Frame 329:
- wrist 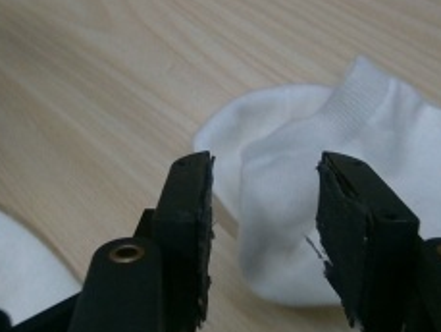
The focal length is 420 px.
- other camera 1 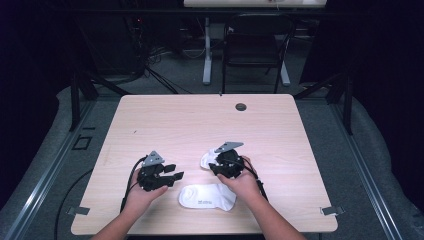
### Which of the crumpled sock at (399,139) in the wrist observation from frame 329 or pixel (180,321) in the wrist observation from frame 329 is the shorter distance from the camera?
Pixel (180,321) in the wrist observation from frame 329.

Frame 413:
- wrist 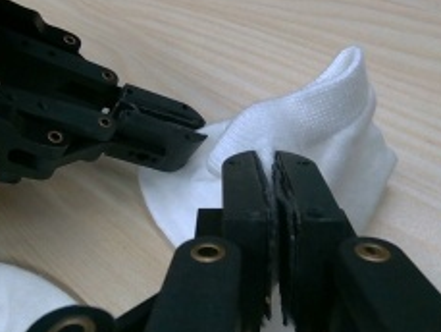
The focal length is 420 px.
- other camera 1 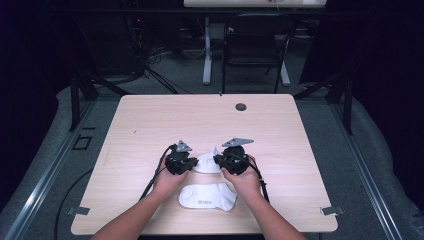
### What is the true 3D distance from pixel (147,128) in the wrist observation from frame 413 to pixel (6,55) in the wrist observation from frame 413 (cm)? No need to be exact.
6 centimeters.

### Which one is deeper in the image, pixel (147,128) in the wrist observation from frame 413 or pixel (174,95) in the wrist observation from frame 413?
Pixel (174,95) in the wrist observation from frame 413.

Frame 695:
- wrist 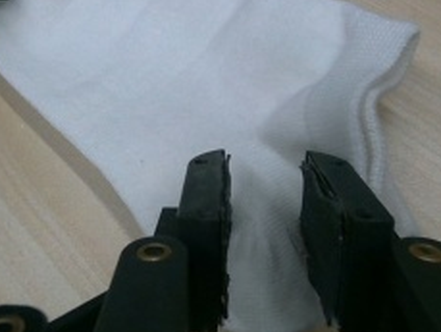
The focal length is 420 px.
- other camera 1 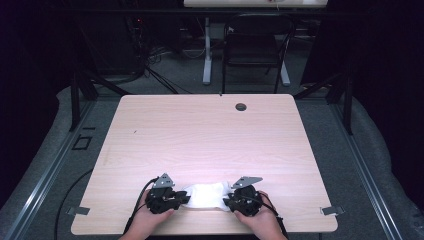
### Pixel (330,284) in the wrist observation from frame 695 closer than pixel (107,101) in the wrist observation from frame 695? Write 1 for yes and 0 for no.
1

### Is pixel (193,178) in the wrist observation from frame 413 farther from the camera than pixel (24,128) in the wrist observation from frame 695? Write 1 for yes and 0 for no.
1

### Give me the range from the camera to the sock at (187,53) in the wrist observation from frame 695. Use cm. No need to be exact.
13 centimeters.

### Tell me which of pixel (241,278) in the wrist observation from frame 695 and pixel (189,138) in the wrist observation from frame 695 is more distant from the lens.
Pixel (189,138) in the wrist observation from frame 695.

